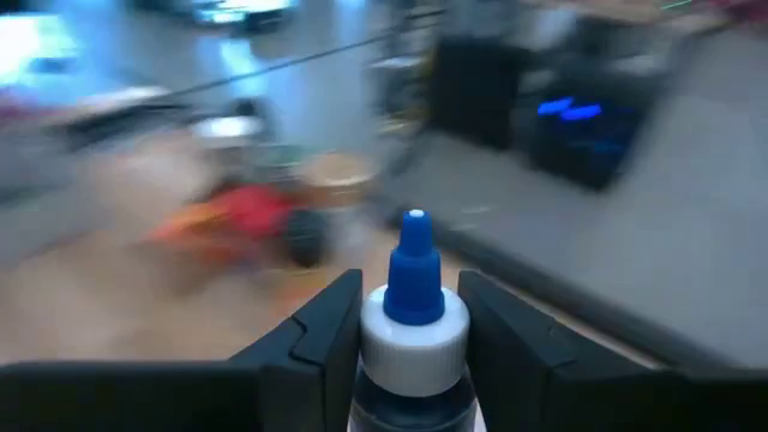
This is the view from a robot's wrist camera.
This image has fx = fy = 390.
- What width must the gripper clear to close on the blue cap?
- 0.011 m
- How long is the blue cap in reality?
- 0.026 m
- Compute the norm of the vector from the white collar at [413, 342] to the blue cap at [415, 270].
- 0.016 m
